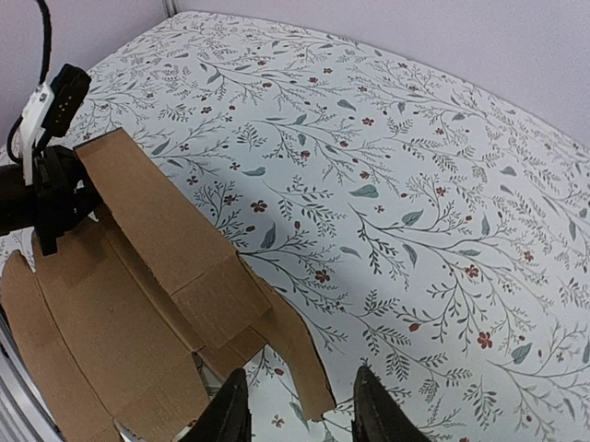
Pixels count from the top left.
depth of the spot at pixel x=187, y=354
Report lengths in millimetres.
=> approximately 226 millimetres
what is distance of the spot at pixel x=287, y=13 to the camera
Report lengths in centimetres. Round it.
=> approximately 58 centimetres
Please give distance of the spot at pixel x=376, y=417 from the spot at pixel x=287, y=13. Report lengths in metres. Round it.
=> approximately 0.72 metres
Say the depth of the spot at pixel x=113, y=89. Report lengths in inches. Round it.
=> approximately 19 inches
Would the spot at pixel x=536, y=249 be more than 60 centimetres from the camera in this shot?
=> no
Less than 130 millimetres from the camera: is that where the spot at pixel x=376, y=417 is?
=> yes
